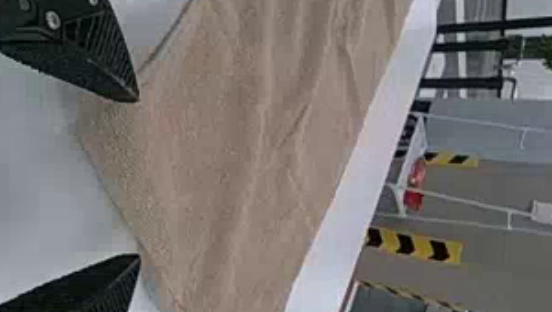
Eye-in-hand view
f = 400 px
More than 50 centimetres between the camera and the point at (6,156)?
Nope
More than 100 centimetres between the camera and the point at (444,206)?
Yep
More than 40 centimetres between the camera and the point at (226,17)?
Nope
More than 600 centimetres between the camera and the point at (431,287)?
Nope
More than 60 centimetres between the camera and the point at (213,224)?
Nope
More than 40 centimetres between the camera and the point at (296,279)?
Yep
